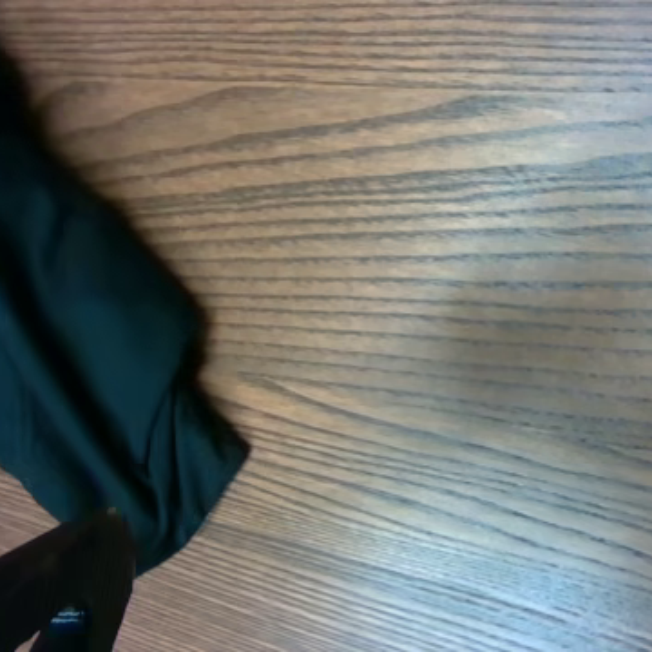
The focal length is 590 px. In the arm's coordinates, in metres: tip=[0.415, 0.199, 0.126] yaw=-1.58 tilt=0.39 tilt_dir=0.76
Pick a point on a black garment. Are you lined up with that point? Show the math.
Black garment: pixel (31, 308)
Going straight down, the gripper lands at: (504, 365)
Offset right in the picture ~ -0.193 m
Offset up in the picture ~ 0.017 m
Picture right, in the arm's axes = (cos(yaw), sin(yaw)) = (cos(-1.58), sin(-1.58)) = (-0.009, -1.000)
Picture up, in the arm's axes = (-sin(yaw), cos(yaw)) = (1.000, -0.009)
Move = offset right * picture right + offset up * picture up = -0.193 * (-0.009, -1.000) + 0.017 * (1.000, -0.009) = (0.019, 0.193) m
Target = tip + move = (0.415, 0.199) + (0.019, 0.193) = (0.434, 0.392) m
Distance to move = sqrt(0.019**2 + 0.193**2) = 0.194 m
Lined up (within 0.02 m)? 0.194 >= 0.02, so no
